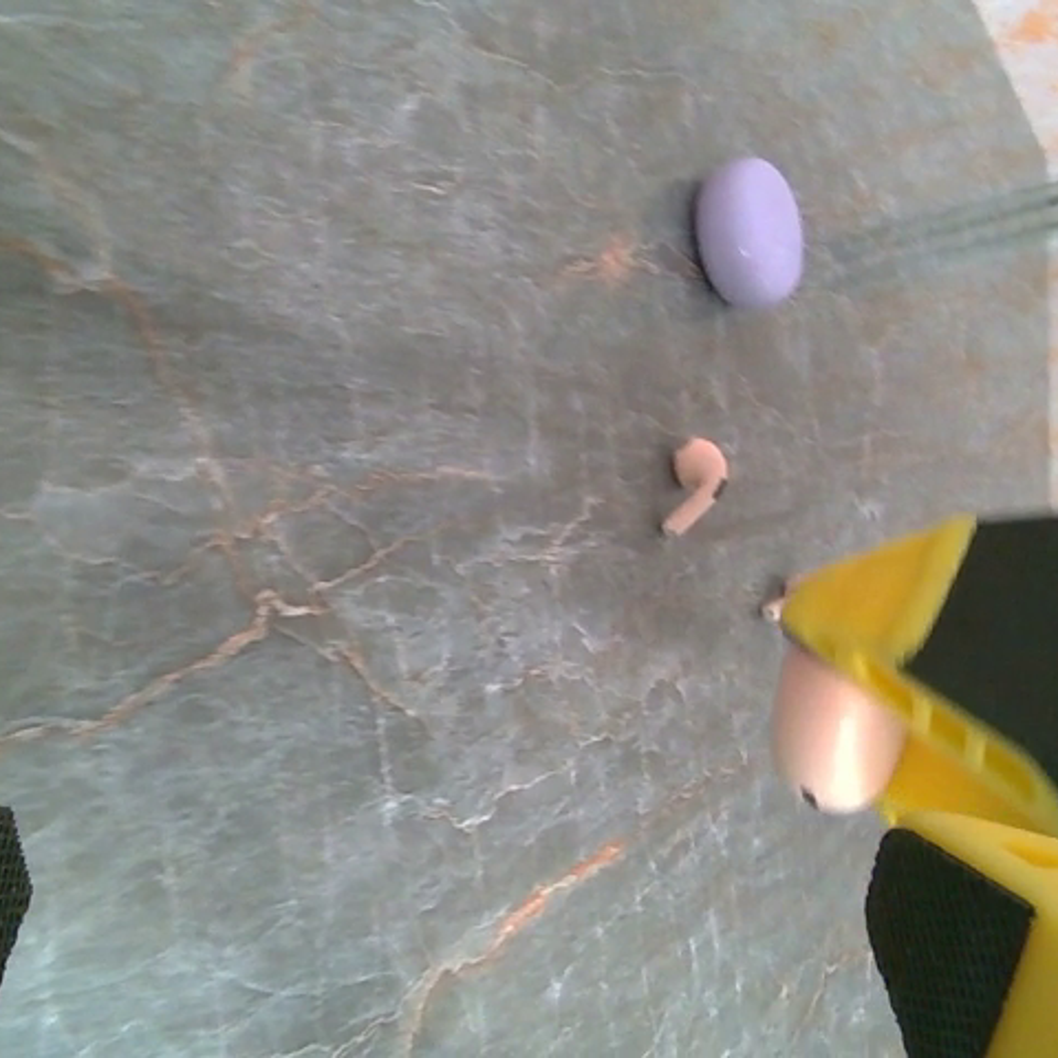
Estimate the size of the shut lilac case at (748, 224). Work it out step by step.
Physical size ≈ 4.7 cm
Edge pixels: (748, 157), (748, 307)
Apparent size = 307 - 157 = 150 px
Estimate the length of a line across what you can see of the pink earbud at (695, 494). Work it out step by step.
Physical size ≈ 2.8 cm
Edge pixels: (691, 527), (704, 440)
Apparent size = sqrt((704 - 691)^2 + (527 - 440)^2) = 88 px
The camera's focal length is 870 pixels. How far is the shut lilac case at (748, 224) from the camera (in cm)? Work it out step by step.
Distance = focal length * physical size / apparent size = 870 * 4.7 / 150 = 27.3 cm
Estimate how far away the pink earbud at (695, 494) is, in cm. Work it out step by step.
Distance = focal length * physical size / apparent size = 870 * 2.8 / 88 = 27.7 cm
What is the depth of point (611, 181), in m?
0.26
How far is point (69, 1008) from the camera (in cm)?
13.8
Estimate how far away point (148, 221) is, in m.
0.15
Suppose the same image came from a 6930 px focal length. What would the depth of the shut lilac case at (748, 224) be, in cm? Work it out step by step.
Distance = focal length * physical size / apparent size = 6930 * 4.7 / 150 = 217.1 cm
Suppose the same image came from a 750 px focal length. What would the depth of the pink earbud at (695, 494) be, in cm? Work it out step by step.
Distance = focal length * physical size / apparent size = 750 * 2.8 / 88 = 23.9 cm
